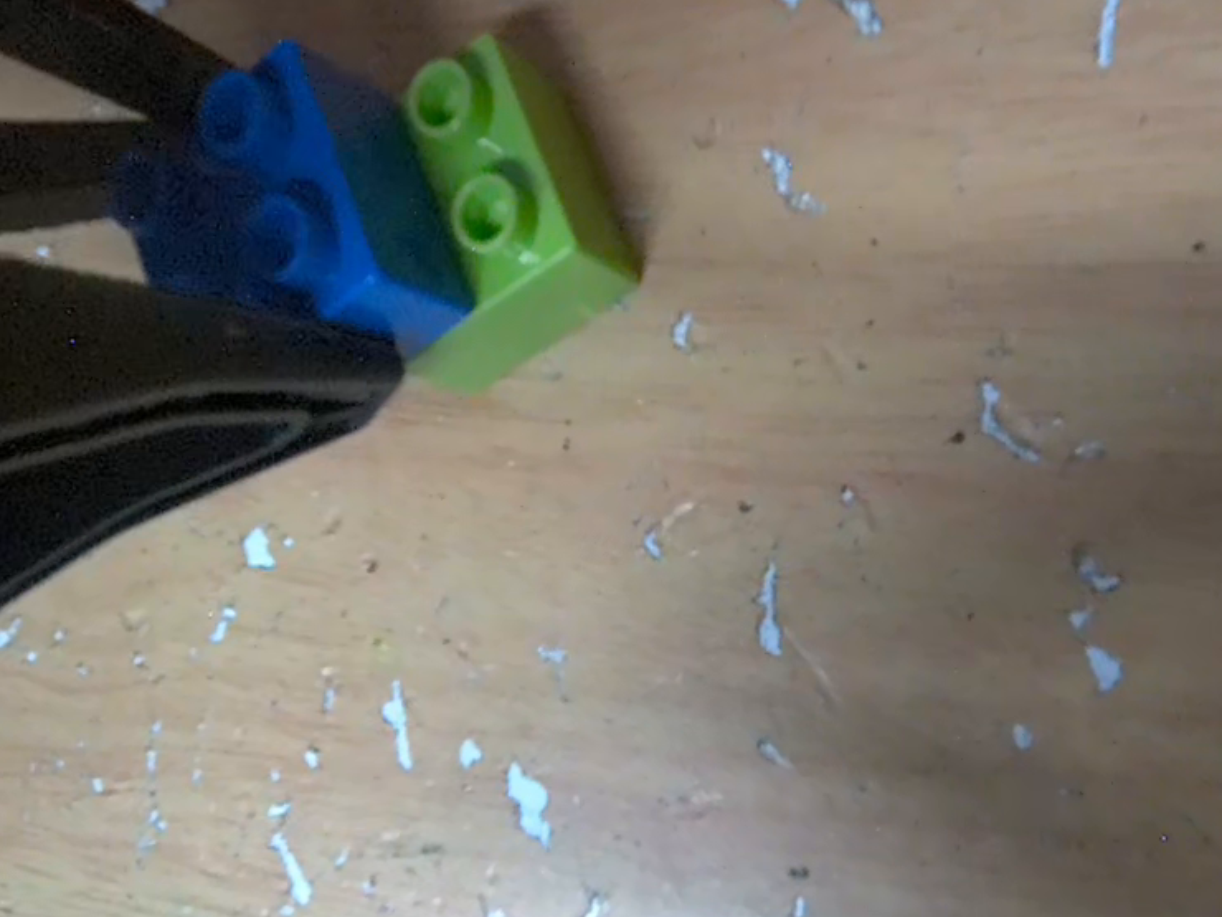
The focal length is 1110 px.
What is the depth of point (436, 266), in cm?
14.2
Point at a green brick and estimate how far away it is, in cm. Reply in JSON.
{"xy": [532, 228], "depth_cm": 14.3}
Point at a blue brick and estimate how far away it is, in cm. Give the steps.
Position in the image: (291, 213)
Endpoints: (216, 82), (344, 325)
Apparent span = √((344 - 216)² + (325 - 82)²) = 275 px
Actual span ≈ 3.2 cm
Distance from the camera = focal length × actual span / apparent span = 1110 × 3.2 / 275 = 12.9 cm
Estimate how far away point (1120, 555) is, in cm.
13.6
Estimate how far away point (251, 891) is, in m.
0.179
